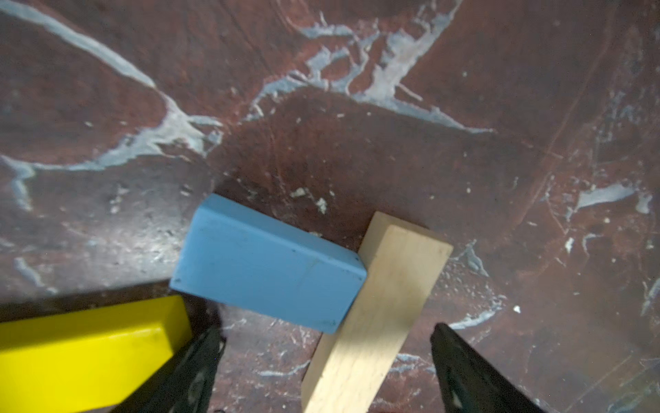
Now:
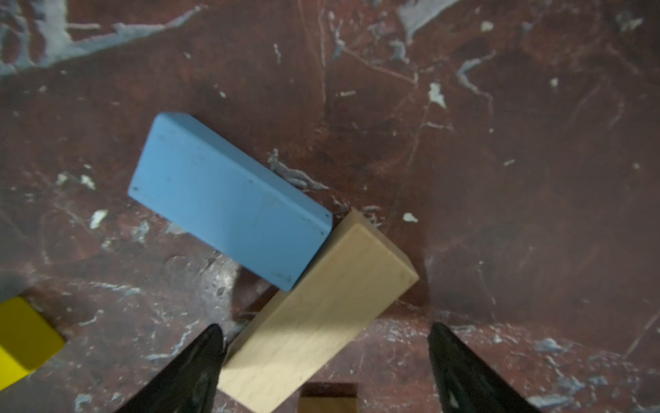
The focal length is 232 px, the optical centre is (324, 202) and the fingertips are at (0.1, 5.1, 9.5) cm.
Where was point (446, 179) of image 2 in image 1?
[546, 293]
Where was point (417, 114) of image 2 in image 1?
[555, 251]
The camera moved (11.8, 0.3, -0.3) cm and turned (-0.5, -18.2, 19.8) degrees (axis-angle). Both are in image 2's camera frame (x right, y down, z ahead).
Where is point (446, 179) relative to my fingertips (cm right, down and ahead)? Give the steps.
Same point in image 1: (546, 293)
Lens distortion: small
With the camera's turn undone = (546, 293) rotated by (0.5, 18.2, -19.8) degrees = (793, 198)
Shift in x = 793 - 446 = 347 px
Pixels from centre = 793 - 324 = 469 px
Depth = (focal length * move right - pixels from centre * move ahead) / shift = (232 * 11.8 - 469 * (-0.3)) / 347 = (2737.6 - (-140.7)) / 347 = 2878.3 / 347 = 8.3 cm
Right of the camera = (x - centre x) * depth / focal length = (446 - 324) * 8.3 / 232 = 4.4 cm
Down from the camera = (y - centre y) * depth / focal length = (179 - 202) * 8.3 / 232 = -0.8 cm
Offset = (right, down, depth) - fingertips = (4.4, -0.8, 8.3) - (0.1, 5.1, 9.5) = (4.3, -5.9, -1.2) cm
Would closing now pinch that exact spot? no
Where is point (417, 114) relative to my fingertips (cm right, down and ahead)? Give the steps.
Same point in image 1: (555, 251)
Lens distortion: small
With the camera's turn undone = (555, 251) rotated by (0.5, 18.2, -19.8) degrees = (786, 131)
Shift in x = 786 - 417 = 369 px
Pixels from centre = 786 - 324 = 462 px
Depth = (focal length * move right - pixels from centre * move ahead) / shift = (232 * 11.8 - 462 * (-0.3)) / 369 = (2737.6 - (-138.6)) / 369 = 2876.2 / 369 = 7.8 cm
Right of the camera: about 3.1 cm
Down from the camera: about -2.8 cm
Offset = (right, down, depth) - fingertips = (3.1, -2.8, 7.8) - (0.1, 5.1, 9.5) = (3.0, -7.9, -1.7) cm
Would closing now pinch that exact spot? no
